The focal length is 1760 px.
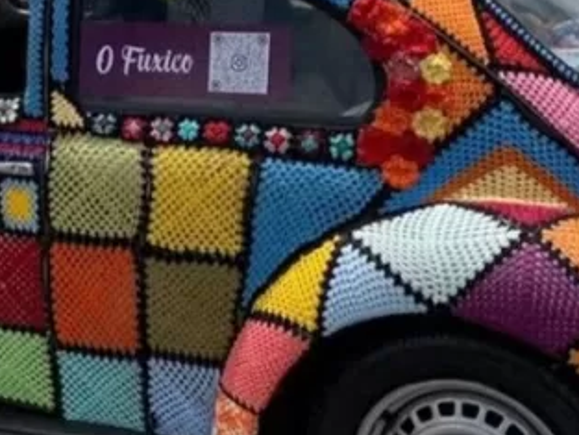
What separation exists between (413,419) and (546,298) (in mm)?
461

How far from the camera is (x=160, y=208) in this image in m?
4.29

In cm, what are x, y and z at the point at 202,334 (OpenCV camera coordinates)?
(-21, 29, 432)

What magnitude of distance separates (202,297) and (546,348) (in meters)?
0.90

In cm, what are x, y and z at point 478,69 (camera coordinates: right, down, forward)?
(44, -34, 410)

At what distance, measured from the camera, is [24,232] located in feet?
14.6

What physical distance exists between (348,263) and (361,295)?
0.09m

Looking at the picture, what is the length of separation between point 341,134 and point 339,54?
20 cm

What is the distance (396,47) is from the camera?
4135 millimetres

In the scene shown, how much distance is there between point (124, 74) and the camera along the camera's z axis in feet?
14.5

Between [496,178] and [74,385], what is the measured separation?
4.04ft

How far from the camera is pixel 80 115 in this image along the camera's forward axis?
441 centimetres

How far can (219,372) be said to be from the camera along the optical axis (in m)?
4.30

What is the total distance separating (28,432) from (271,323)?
2.73 feet

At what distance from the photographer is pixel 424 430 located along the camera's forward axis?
4052 mm

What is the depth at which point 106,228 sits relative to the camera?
436 cm

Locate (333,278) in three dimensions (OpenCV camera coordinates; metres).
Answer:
(0.10, 0.14, 4.02)

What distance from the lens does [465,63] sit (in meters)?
4.10
